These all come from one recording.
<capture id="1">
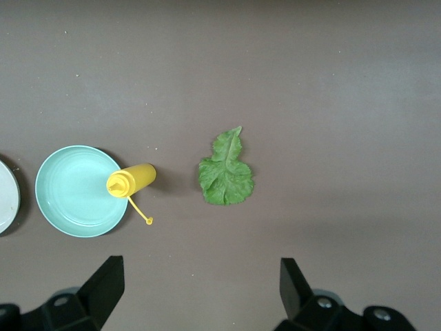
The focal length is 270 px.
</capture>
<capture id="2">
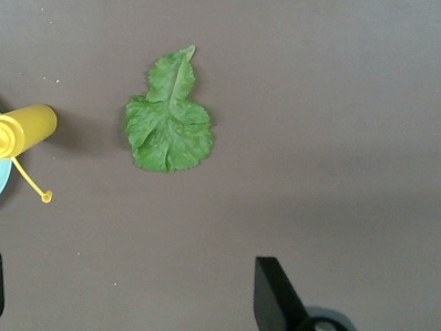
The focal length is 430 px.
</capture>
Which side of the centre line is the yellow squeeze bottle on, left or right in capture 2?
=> left
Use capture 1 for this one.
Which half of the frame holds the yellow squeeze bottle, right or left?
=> left
